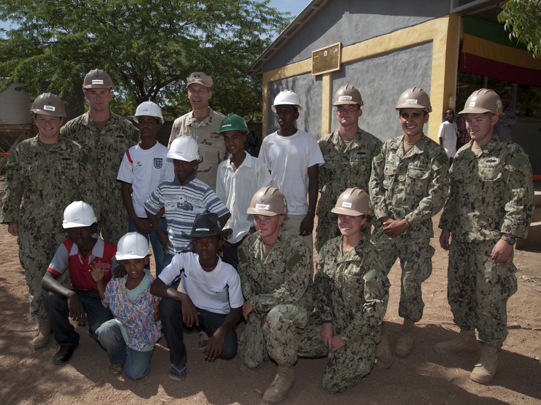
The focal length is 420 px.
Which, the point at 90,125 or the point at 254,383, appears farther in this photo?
the point at 90,125

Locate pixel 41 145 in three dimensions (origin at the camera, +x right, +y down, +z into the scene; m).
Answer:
(-2.01, -0.50, 3.70)

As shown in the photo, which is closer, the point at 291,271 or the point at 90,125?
the point at 291,271

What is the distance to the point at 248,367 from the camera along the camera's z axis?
3.37 meters

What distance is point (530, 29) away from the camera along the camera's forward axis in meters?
4.50

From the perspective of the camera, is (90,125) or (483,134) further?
(90,125)

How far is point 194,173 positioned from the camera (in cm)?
367

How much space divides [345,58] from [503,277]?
9147mm

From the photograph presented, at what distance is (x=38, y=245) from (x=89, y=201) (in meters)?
0.57

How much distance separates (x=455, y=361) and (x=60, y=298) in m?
3.26

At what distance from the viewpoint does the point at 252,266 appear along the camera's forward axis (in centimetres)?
339

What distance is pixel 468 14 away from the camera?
8.52 meters

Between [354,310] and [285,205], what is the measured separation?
0.94m

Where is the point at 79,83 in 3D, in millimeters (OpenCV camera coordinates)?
(-5663, -3545, 12493)

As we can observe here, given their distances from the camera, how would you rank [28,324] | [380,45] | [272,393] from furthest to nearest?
1. [380,45]
2. [28,324]
3. [272,393]

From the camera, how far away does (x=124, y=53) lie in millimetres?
12100

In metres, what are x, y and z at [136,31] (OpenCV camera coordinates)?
(-4.03, -5.13, 12.68)

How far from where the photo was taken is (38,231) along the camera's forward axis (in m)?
3.66

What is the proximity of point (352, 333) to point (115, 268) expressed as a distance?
1941 mm

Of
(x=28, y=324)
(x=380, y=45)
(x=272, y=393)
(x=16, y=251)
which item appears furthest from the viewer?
(x=380, y=45)

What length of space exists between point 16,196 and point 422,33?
8334 millimetres

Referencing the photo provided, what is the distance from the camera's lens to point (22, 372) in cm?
331

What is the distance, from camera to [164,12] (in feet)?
43.3
